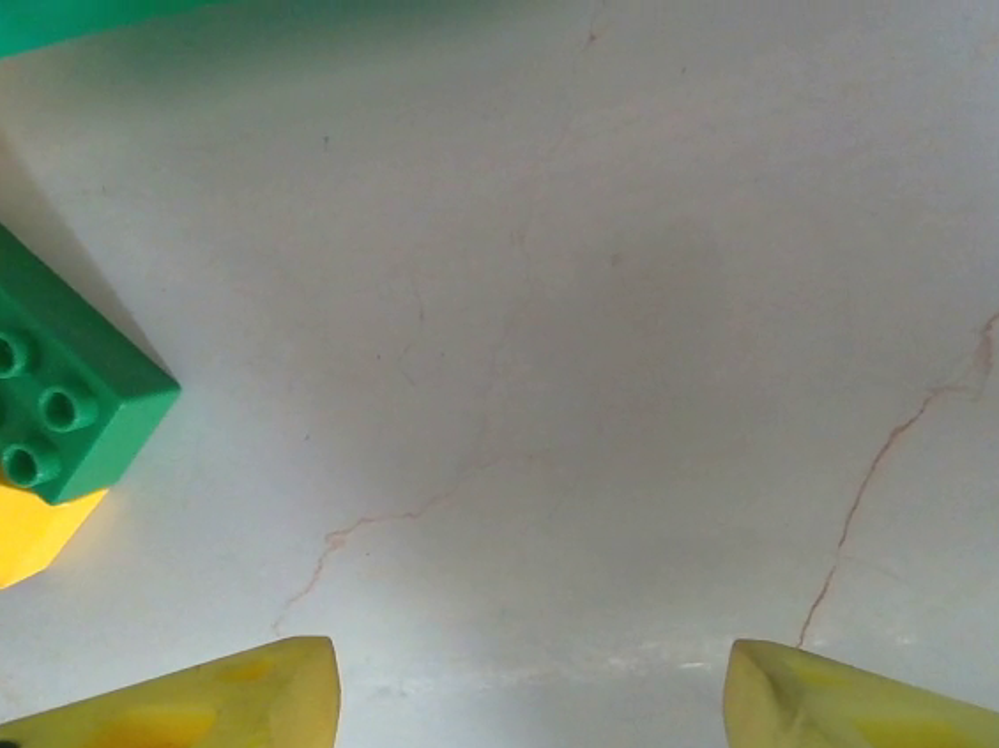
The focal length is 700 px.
tool tip to the green lego located at [41, 382] along axis: 2.3 inches.
left or right the green lego located at [41, 382]: Left.
